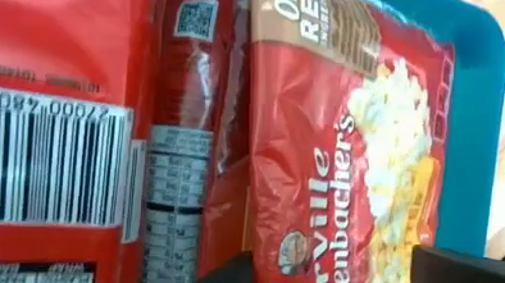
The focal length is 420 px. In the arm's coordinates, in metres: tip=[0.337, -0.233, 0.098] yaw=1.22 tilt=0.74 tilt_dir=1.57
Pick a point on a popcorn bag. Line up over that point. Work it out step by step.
Popcorn bag: pixel (350, 204)
Spot straight below the gripper: (334, 267)
Gap right in the image ≈ 0.006 m
Gap up in the image ≈ 0.017 m
Image right, in the arm's axes = (cos(yaw), sin(yaw)) = (cos(1.22), sin(1.22)) = (0.344, 0.939)
Image up, in the arm's axes = (-sin(yaw), cos(yaw)) = (-0.939, 0.344)
Move = gap right × image right + gap up × image up = 0.006 × (0.344, 0.939) + 0.017 × (-0.939, 0.344) = (-0.014, 0.011) m
Goal = tip + move = (0.337, -0.233) + (-0.014, 0.011) = (0.323, -0.222) m
Distance to move = √((-0.014)² + 0.011²) = 0.018 m
Lined up before moving (within 0.02 m)? 0.018 < 0.02, so yes
